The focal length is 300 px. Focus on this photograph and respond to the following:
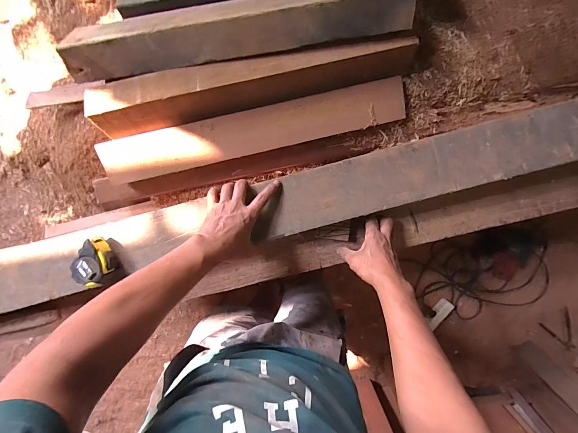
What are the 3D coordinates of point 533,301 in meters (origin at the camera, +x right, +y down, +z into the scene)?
(1.116, 0.390, 1.366)

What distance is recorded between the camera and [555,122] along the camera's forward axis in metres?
0.552

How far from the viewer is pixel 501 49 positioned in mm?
779

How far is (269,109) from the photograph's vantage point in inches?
28.71

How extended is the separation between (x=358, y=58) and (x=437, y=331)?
1237mm

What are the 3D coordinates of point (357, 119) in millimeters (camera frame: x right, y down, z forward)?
(171, -244, 753)

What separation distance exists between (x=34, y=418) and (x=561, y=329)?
190.8cm

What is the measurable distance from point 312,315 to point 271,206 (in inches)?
11.27

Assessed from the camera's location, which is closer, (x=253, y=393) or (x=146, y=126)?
(x=253, y=393)

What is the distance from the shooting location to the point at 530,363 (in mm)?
1349

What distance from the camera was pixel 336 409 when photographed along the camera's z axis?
0.364m

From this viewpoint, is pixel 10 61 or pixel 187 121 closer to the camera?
pixel 187 121

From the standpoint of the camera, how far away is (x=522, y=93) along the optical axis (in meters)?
0.799

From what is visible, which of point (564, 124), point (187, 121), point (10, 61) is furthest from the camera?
point (10, 61)

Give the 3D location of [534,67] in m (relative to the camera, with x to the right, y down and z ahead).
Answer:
(0.650, -0.396, 0.793)

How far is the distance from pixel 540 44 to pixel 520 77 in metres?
0.091

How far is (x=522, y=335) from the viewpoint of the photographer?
1.389 meters

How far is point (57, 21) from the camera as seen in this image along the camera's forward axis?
37.36 inches

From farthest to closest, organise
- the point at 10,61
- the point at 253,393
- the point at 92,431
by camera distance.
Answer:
the point at 92,431
the point at 10,61
the point at 253,393

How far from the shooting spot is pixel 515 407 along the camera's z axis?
1340mm

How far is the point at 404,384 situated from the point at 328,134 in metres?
0.566

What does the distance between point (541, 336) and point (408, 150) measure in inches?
55.89

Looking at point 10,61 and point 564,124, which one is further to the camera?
point 10,61
